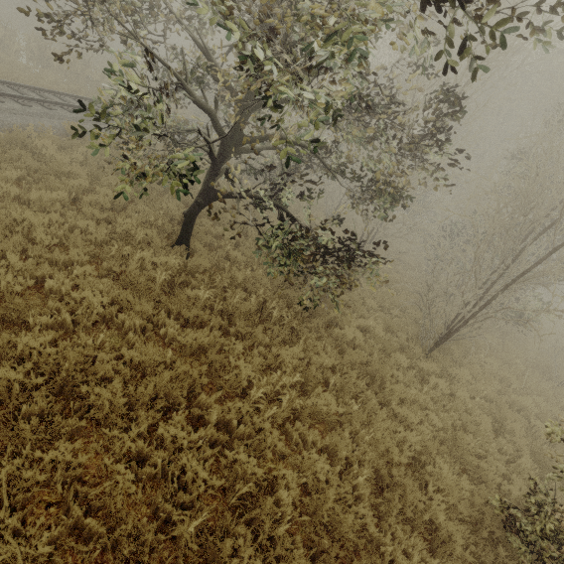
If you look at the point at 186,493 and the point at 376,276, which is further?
the point at 376,276

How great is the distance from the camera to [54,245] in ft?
23.1

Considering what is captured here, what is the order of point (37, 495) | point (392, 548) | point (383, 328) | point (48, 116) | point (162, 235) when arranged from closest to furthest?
point (37, 495), point (392, 548), point (162, 235), point (383, 328), point (48, 116)

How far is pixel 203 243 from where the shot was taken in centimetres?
981

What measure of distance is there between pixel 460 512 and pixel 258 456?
3.75 m

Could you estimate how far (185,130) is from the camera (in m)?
9.29

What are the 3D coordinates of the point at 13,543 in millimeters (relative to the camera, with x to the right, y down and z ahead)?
(-2427, 2356, 2917)

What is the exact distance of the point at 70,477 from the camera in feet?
12.3

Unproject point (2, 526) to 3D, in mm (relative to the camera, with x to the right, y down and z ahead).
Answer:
(-2711, 2366, 3124)

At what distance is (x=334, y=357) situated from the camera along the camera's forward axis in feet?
24.0

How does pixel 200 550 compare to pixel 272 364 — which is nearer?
pixel 200 550

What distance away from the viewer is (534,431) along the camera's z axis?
365 inches

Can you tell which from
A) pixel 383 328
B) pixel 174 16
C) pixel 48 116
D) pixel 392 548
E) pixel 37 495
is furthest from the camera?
pixel 48 116

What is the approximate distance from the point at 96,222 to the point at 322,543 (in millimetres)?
8647

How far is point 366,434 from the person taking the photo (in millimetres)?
6098

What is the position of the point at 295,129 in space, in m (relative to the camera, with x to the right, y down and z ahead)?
(0.15, -1.70, 3.49)

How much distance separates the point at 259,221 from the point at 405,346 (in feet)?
25.6

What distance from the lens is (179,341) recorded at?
6283 millimetres

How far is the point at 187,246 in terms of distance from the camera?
29.6 ft

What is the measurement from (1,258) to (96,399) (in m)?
3.61

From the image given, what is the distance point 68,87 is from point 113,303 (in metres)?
17.9

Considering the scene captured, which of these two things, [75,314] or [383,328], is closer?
[75,314]

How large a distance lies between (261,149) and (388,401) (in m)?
7.14
